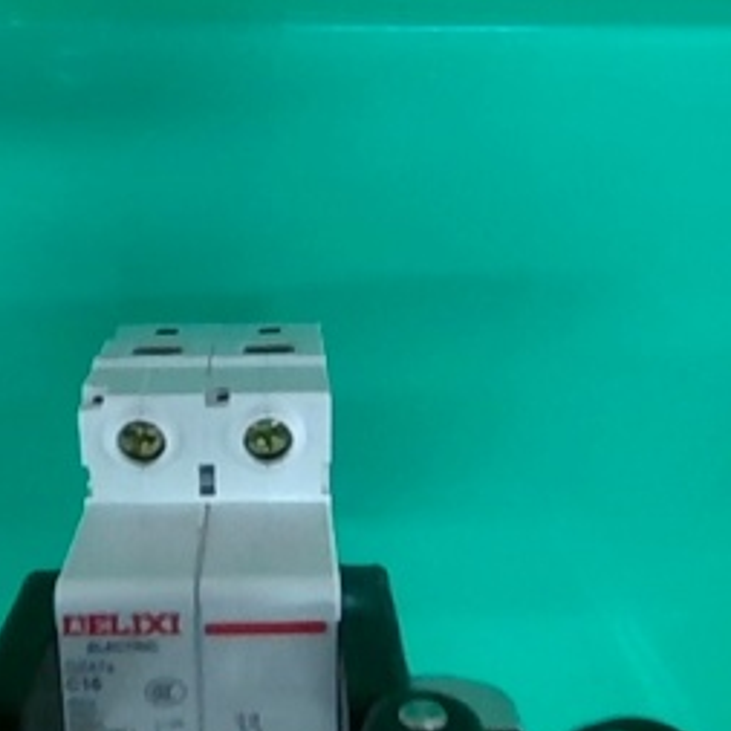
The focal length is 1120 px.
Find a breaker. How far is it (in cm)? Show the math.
Pixel: (197, 599)
Opposite edges: (56, 618), (339, 613)
Size in pixels = √((339 − 56)² + (618 − 613)²) = 283 px
Real size ≈ 3.5 cm
Depth = focal length × real size ÷ size in pixels = 1120 × 3.5 ÷ 283 = 13.9 cm
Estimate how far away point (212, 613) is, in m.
0.140
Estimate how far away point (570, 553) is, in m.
0.247
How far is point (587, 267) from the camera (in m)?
0.229
